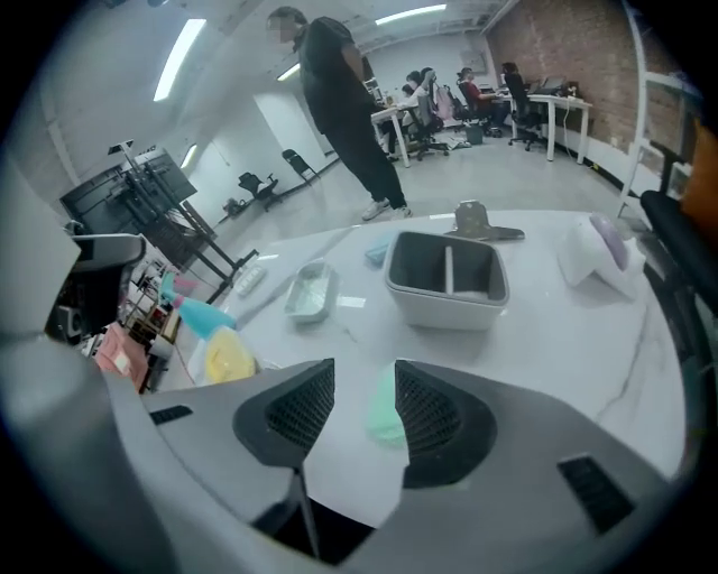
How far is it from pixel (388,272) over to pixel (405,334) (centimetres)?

Somewhere around 9.8 cm.

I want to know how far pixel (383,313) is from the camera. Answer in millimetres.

I'd say 247 mm.

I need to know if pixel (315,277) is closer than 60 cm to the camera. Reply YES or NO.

YES

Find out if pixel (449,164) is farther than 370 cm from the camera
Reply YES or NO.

NO

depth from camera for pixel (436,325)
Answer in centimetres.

Pixel (436,325) sits about 19.9 cm away.

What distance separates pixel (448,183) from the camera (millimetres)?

Approximately 1311 mm.

